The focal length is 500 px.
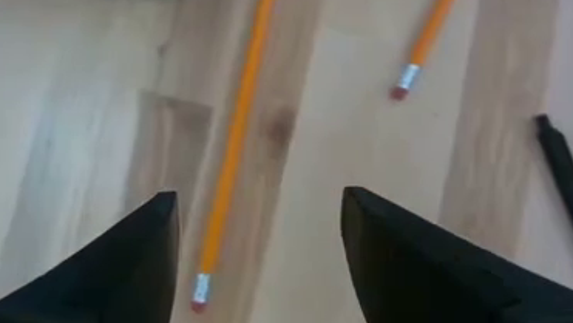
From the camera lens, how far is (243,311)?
10.34 inches

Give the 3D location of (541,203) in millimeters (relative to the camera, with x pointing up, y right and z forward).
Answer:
(-22, 137, 298)

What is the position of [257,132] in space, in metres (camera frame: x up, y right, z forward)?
(0.016, -0.016, 0.266)

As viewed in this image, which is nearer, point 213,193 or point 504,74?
point 213,193

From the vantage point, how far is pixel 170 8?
25.9cm

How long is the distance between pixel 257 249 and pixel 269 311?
32 mm

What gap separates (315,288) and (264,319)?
0.101 ft

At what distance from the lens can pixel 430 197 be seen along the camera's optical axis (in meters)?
0.28

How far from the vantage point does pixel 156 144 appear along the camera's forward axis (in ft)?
0.84

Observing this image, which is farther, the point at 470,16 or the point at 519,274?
the point at 470,16

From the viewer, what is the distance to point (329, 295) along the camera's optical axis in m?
0.27

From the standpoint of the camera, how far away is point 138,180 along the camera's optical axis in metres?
0.25

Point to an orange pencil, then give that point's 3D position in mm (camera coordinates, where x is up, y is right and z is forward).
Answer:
[235, 135], at (14, -27, 263)

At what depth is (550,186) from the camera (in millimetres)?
300

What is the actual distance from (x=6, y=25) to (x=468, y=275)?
0.834 feet

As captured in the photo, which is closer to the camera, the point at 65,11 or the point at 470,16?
the point at 65,11

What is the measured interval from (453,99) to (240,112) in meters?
0.12

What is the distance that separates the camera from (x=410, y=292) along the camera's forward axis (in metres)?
0.08
